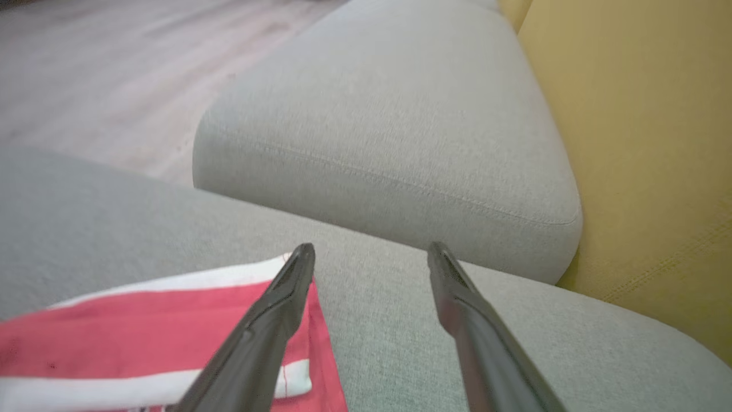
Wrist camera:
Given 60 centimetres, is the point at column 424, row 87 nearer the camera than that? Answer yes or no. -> Yes.
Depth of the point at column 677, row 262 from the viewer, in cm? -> 28.7 centimetres or so.
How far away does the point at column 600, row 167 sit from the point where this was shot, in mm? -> Roughly 397 millimetres.
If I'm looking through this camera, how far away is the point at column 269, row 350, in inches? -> Close to 2.7 inches.
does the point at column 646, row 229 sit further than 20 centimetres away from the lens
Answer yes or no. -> Yes.
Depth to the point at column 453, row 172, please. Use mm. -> Depth: 348 millimetres.
